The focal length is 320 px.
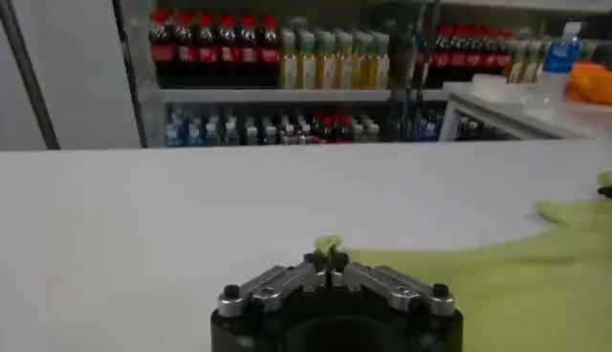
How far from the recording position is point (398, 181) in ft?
1.37

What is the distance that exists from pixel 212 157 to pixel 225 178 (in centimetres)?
6.7

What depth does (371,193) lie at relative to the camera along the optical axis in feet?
1.27

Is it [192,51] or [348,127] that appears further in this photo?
[348,127]

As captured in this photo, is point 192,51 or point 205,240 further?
point 192,51

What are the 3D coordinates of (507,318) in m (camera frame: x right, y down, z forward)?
(0.147, 0.101, 0.230)

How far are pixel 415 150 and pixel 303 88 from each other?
2.514ft

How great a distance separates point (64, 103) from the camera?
5.199ft

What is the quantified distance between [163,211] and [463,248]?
0.30 m

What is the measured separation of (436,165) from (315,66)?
825 millimetres

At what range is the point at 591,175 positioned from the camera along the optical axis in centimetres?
46.6

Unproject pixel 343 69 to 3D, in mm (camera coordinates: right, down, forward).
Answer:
(139, -420, 1194)

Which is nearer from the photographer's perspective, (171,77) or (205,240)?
(205,240)

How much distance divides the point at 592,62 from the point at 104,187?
1919 millimetres

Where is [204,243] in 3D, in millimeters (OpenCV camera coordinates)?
(-95, 58, 291)

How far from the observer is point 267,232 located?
0.31 m

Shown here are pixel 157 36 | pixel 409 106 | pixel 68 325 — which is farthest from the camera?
pixel 409 106

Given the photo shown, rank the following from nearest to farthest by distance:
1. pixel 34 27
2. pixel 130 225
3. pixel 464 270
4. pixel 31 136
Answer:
1. pixel 464 270
2. pixel 130 225
3. pixel 34 27
4. pixel 31 136

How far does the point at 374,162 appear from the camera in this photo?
470mm

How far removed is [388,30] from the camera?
124.0cm

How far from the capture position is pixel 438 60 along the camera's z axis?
4.145ft

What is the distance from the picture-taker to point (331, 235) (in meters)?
0.31

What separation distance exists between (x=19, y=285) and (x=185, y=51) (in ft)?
3.26
